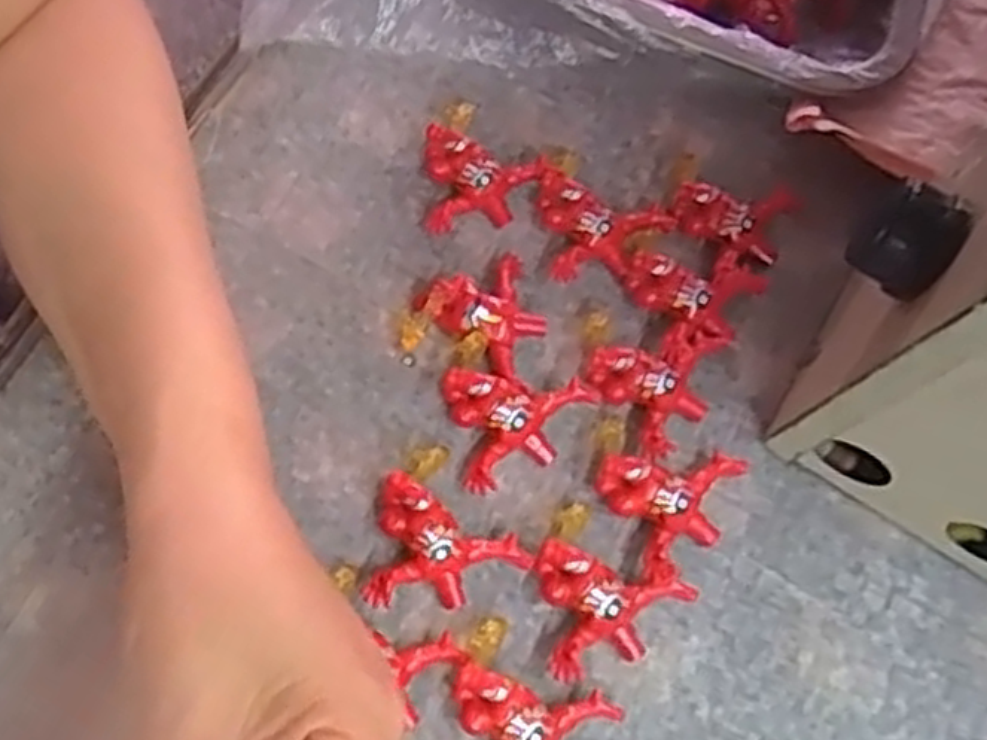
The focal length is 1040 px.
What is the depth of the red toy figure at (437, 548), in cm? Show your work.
Edge pixels: (378, 568), (528, 568)
True span ~ 4.6 cm
Span in the image = 528 - 378 = 150 px
Depth = focal length * true span / span in the image = 1040 * 4.6 / 150 = 31.9 cm
